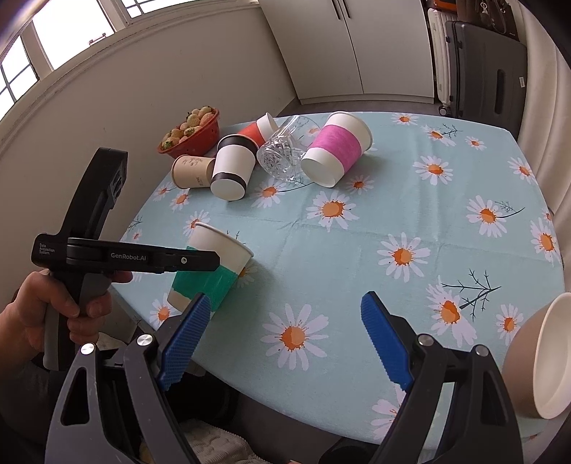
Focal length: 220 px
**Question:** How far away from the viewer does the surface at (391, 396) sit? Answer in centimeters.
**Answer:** 13.0 centimeters

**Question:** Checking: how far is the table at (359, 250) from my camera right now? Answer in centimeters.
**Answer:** 22.4 centimeters

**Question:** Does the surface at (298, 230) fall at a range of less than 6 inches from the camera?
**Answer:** Nope

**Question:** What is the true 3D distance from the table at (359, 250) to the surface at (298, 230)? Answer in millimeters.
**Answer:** 79 millimeters

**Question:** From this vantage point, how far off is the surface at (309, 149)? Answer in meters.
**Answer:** 0.270 meters

